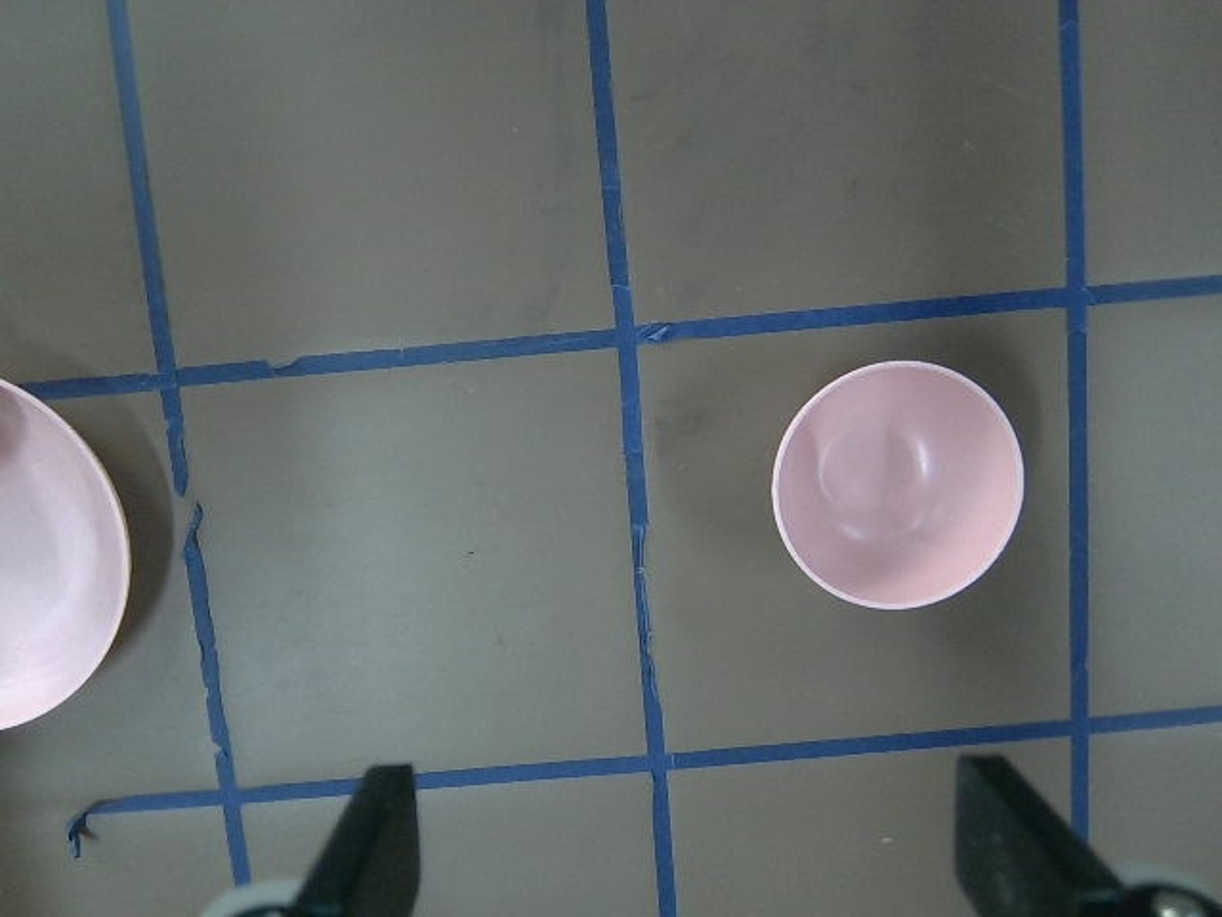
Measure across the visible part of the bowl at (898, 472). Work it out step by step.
Real size: about 12.0 cm
Opposite edges: (897, 362), (897, 608)
Apparent size = 608 - 362 = 246 px
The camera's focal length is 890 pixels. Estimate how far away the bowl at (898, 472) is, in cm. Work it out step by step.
Depth = focal length * real size / apparent size = 890 * 12.0 / 246 = 43.4 cm
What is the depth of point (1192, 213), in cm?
45.6
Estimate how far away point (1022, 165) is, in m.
0.453
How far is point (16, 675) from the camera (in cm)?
48.1
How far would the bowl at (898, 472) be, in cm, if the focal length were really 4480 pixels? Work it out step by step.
Depth = focal length * real size / apparent size = 4480 * 12.0 / 246 = 218.5 cm
